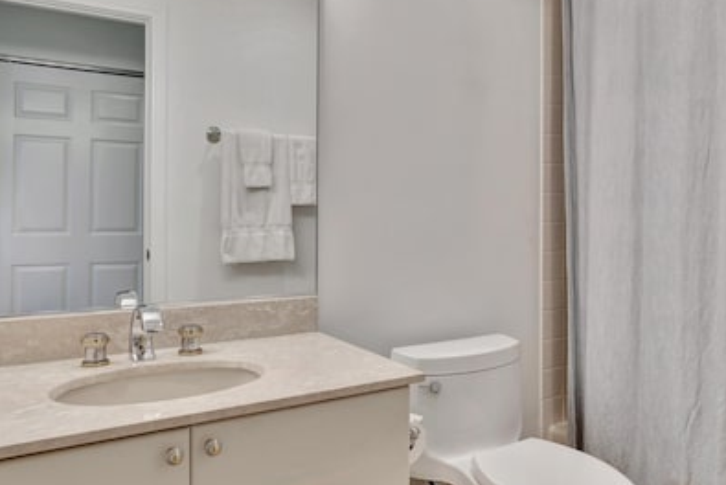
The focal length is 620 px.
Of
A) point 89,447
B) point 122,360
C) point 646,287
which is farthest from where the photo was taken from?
point 646,287

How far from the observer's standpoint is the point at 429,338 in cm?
199

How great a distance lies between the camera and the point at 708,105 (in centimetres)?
162

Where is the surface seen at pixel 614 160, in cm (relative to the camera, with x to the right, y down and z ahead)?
(80, -26, 189)

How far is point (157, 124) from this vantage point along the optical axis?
1612 millimetres

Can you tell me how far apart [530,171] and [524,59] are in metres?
0.40

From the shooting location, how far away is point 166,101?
5.30 ft

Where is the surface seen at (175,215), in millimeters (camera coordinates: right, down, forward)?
(-468, -70, 1653)

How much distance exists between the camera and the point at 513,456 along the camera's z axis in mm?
1766

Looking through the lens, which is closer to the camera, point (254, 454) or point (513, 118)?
point (254, 454)

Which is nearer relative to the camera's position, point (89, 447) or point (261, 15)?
point (89, 447)

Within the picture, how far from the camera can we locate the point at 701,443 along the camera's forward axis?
5.42 feet

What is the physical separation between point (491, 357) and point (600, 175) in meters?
0.68

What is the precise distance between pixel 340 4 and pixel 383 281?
82 centimetres

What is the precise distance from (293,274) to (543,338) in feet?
3.22

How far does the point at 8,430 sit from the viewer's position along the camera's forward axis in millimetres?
1076

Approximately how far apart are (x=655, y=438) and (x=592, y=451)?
10.5 inches

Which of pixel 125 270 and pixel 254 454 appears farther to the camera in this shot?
pixel 125 270

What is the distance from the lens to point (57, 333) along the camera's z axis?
4.98ft

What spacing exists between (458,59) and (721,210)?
3.05 ft

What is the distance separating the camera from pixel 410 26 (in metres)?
1.91

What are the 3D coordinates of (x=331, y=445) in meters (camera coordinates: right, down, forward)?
(-0.06, 0.40, 1.28)

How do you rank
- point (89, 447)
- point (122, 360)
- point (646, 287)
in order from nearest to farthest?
point (89, 447) → point (122, 360) → point (646, 287)
